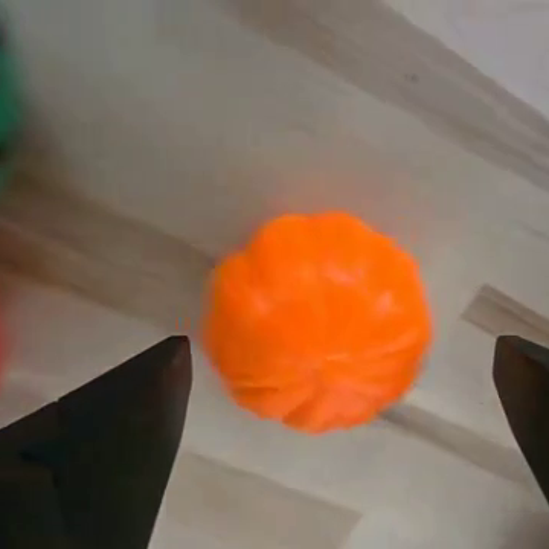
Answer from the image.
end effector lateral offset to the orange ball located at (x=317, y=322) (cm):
left: 1
